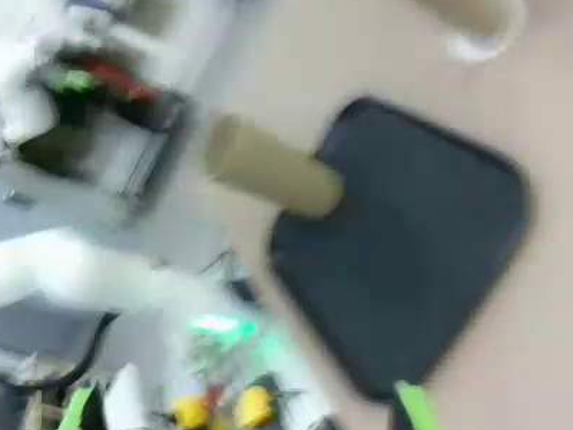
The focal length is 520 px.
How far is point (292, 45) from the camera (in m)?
0.856
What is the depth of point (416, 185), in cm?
50.7
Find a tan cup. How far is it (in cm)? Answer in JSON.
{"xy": [247, 156], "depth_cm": 53.9}
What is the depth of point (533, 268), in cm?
36.4
